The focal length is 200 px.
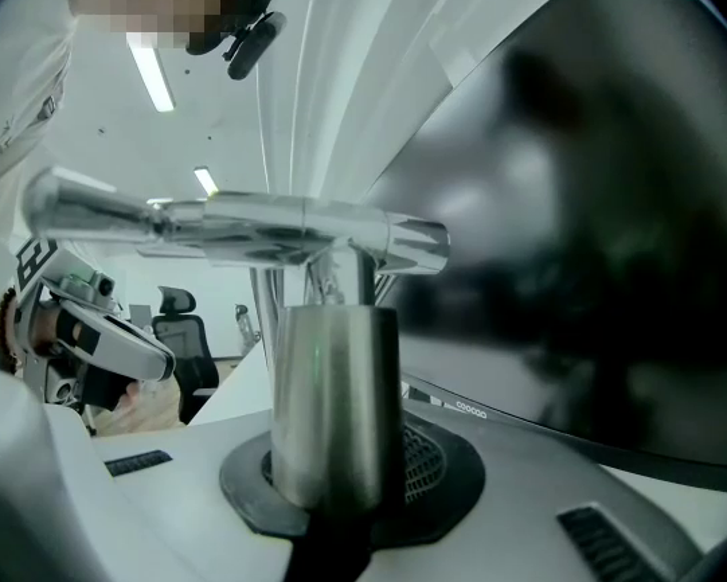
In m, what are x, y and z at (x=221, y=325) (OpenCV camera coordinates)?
(-2.570, 0.639, 3.176)

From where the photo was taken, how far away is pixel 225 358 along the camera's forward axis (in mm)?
3169

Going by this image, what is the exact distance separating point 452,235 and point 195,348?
4.703ft

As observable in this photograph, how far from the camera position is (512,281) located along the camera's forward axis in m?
0.151

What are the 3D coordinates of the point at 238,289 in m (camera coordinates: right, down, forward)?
(-2.298, -0.023, 3.367)

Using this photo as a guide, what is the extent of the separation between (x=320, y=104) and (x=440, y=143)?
1.264 m

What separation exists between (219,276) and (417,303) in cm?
407.3

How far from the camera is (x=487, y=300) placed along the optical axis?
17.7 cm

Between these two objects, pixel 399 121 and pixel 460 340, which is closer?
pixel 460 340

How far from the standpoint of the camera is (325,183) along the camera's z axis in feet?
4.866

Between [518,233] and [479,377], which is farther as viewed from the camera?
[479,377]

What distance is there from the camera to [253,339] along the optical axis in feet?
8.613

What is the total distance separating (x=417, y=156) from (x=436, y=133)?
0.040 m

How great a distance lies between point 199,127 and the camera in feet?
5.071

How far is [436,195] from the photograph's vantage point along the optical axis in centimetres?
21.6

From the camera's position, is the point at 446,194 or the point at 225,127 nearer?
the point at 446,194

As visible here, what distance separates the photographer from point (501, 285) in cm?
16.1

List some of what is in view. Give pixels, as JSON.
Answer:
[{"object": "metal stem", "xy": [333, 398]}]
